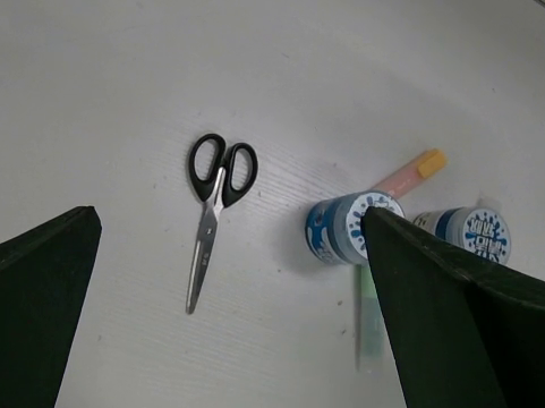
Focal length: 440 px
fingertips to the scissors at (x=210, y=221) along approach axis: 5.0 inches.
the scissors at (x=210, y=221) lateral offset: Left 1.1 inches.
